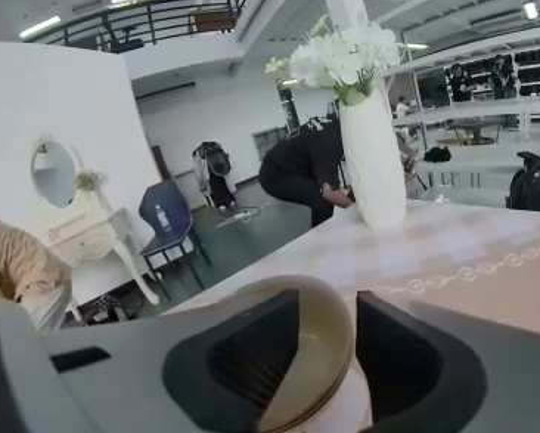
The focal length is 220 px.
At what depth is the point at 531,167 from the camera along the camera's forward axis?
653 mm

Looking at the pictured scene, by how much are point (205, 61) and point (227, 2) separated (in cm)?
138.3

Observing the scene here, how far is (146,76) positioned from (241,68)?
209.1 cm

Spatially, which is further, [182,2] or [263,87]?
[263,87]

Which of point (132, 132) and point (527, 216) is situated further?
point (132, 132)

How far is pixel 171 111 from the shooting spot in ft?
13.879

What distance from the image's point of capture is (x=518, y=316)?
0.313 ft

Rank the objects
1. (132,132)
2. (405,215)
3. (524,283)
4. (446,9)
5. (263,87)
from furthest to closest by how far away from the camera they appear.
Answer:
(263,87) > (132,132) > (446,9) > (405,215) > (524,283)

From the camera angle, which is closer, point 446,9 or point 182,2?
point 446,9

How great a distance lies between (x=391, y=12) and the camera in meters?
1.054

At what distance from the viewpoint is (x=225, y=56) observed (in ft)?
10.847

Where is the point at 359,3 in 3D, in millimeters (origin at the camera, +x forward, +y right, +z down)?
(1276, 658, -1814)

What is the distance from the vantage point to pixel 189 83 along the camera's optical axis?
388.6cm

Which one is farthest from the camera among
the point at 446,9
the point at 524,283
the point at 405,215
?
the point at 446,9

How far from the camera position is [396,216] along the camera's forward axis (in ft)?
0.909

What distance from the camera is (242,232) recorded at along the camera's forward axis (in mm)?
2678

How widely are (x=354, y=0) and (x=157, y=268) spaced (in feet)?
10.095

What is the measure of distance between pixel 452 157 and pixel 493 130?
194.9 centimetres

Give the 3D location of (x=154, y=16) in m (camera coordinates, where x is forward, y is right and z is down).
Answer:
(2.913, -2.256, -3.263)

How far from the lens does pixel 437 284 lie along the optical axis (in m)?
0.167

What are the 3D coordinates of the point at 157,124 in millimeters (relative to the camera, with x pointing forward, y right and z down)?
(4198, -2332, -1730)

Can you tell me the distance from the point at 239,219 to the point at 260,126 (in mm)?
2782

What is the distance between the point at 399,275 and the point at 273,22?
347.7cm
